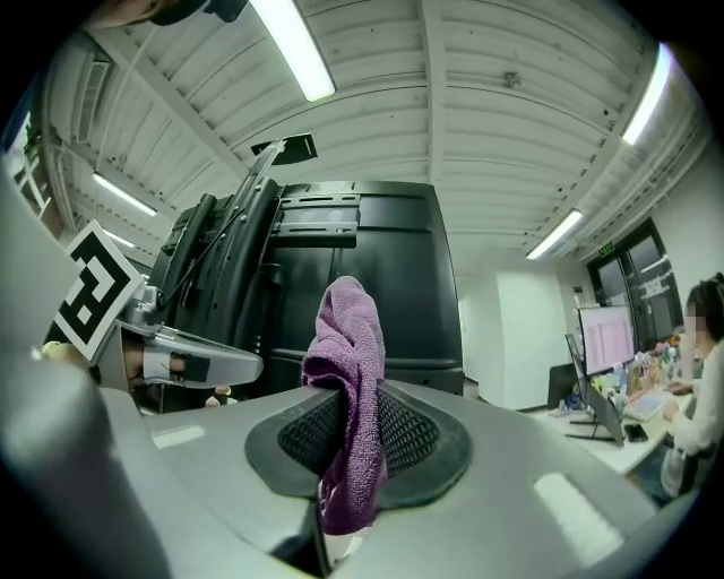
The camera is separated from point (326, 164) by 151 centimetres.
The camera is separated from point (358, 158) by 143 centimetres.
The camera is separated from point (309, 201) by 35 centimetres.
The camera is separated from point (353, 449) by 8 centimetres.
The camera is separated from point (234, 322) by 26 centimetres.
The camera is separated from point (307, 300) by 37 centimetres.
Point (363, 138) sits 123 centimetres from the camera.
